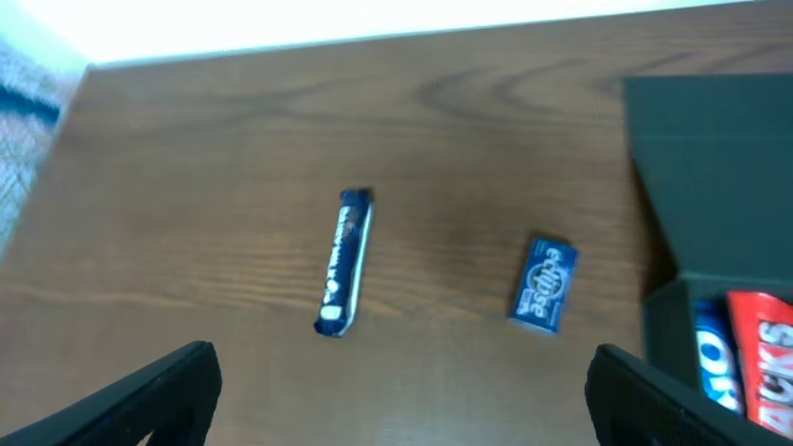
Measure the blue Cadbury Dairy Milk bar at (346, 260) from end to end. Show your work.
Physical size ≈ 14.7 cm
Edge pixels: (331, 336), (361, 189)
Size in the image = sqrt((361 - 331)^2 + (336 - 189)^2) = 150 px
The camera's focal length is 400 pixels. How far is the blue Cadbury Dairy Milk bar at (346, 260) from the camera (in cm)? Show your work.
Distance = focal length * physical size / size in the image = 400 * 14.7 / 150 = 39.2 cm
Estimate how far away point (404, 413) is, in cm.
34.5
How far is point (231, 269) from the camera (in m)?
0.43
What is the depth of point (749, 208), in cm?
31.0
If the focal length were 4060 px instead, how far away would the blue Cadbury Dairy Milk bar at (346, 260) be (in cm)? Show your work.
Distance = focal length * physical size / size in the image = 4060 * 14.7 / 150 = 397.9 cm
